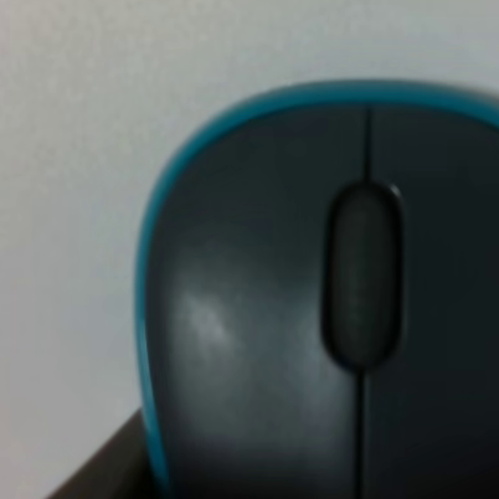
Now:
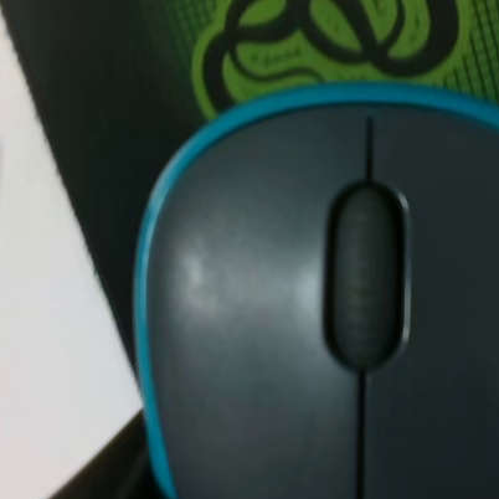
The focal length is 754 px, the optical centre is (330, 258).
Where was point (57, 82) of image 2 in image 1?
out of view
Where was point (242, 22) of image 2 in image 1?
out of view
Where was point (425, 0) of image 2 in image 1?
out of view
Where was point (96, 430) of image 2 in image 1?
out of view
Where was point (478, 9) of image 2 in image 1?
out of view
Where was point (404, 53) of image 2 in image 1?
out of view
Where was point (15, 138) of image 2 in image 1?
out of view
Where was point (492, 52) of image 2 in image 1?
out of view
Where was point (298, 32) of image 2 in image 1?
out of view
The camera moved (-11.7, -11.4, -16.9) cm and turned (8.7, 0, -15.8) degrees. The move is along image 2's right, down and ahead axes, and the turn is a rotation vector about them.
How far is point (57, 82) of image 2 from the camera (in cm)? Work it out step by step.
Match in image 1: out of view, so can't triangulate
Estimated depth ~ 26.7 cm
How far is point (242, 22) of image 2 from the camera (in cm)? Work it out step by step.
Match in image 1: out of view, so can't triangulate
Estimated depth ~ 25.2 cm
